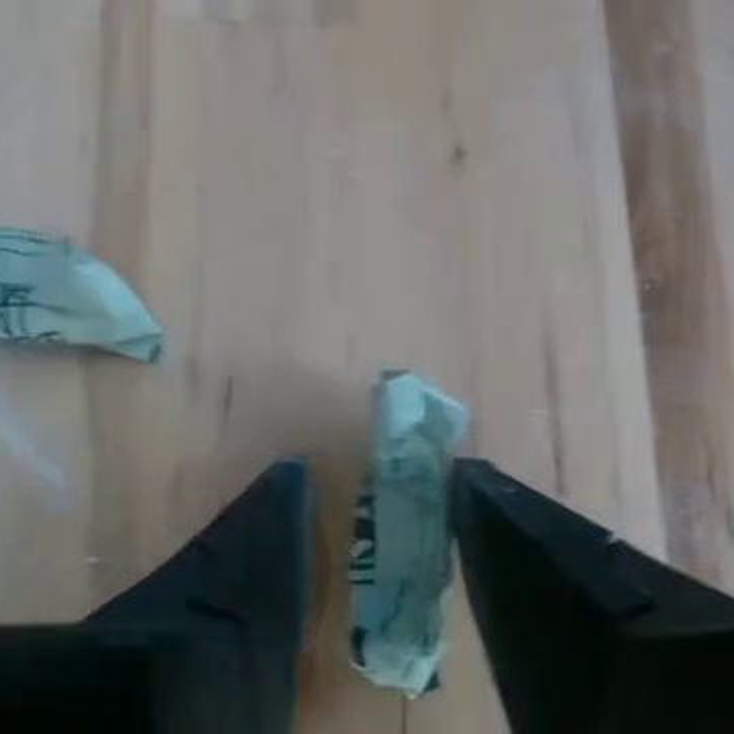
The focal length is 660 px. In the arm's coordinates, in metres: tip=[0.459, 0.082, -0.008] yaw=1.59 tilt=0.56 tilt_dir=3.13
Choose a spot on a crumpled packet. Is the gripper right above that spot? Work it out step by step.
Crumpled packet: pixel (402, 533)
Going straight down, the gripper lands at: (385, 482)
Offset right in the picture ≈ 0.000 m
Offset up in the picture ≈ -0.008 m
Picture right, in the arm's axes = (cos(yaw), sin(yaw)) = (cos(1.59), sin(1.59)) = (-0.019, 1.000)
Picture up, in the arm's axes = (-sin(yaw), cos(yaw)) = (-1.000, -0.019)
Move = offset right × picture right + offset up × picture up = 0.000 × (-0.019, 1.000) + (-0.008) × (-1.000, -0.019) = (0.008, 0.000) m
Goal = tip + move = (0.459, 0.082) + (0.008, 0.000) = (0.467, 0.082) m
Distance to move = √(0.008² + 0.000²) = 0.008 m
Lined up (within 0.02 m)? 0.008 < 0.02, so yes
